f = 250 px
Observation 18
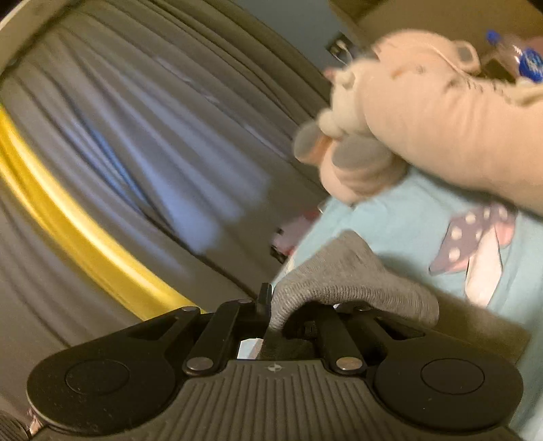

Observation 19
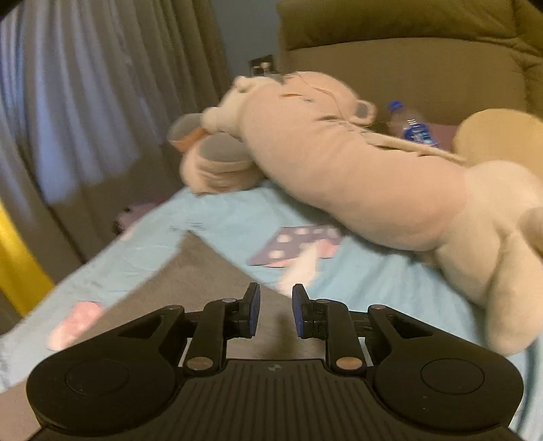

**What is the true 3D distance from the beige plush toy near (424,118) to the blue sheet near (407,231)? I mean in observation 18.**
172 millimeters

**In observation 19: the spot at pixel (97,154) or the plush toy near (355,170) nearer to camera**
the plush toy near (355,170)

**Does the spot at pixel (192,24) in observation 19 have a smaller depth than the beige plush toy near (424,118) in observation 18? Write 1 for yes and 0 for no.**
0

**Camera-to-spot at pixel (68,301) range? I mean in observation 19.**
365 millimeters

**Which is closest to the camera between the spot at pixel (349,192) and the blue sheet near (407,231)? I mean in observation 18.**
the blue sheet near (407,231)

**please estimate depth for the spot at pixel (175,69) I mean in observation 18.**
1100 millimeters

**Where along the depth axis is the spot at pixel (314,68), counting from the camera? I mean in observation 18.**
1361 millimeters

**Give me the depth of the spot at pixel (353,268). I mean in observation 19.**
285 millimeters

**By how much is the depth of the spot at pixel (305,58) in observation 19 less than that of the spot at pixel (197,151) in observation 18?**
415 millimeters

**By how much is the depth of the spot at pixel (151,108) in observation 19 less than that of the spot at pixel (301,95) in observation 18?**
212 millimeters

